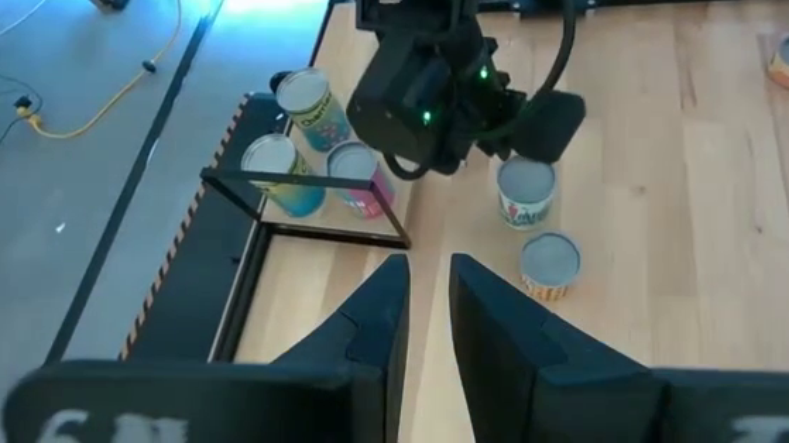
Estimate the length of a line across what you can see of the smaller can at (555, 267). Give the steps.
Physical size ≈ 5.9 cm
Edge pixels: (521, 267), (579, 267)
Size in the image = 579 - 521 = 58 px
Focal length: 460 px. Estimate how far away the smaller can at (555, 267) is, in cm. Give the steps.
Depth = focal length × physical size / size in the image = 460 × 5.9 / 58 = 46.8 cm
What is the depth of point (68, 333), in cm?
170.9
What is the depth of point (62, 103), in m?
2.36
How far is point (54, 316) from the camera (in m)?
1.76
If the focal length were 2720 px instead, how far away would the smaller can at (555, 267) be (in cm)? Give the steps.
Depth = focal length × physical size / size in the image = 2720 × 5.9 / 58 = 276.7 cm
